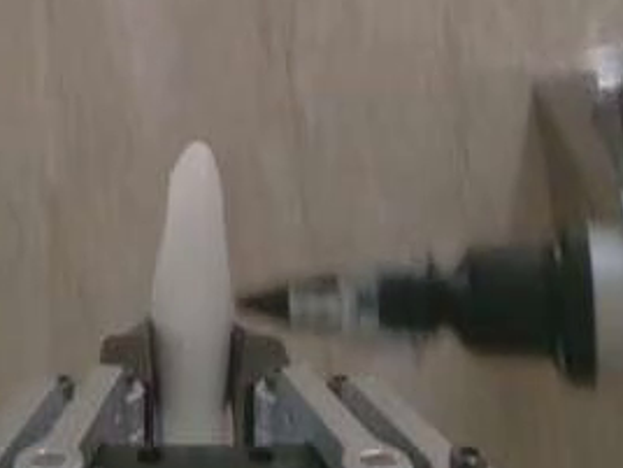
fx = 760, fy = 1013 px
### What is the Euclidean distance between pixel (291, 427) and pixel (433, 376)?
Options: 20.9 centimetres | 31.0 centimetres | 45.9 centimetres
45.9 centimetres

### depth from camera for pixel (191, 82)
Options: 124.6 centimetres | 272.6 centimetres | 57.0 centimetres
57.0 centimetres

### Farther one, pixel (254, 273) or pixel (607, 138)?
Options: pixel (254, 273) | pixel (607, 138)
pixel (254, 273)

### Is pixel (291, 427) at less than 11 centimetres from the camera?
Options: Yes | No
No

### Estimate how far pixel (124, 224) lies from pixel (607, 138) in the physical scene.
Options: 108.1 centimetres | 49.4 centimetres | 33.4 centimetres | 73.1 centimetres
33.4 centimetres

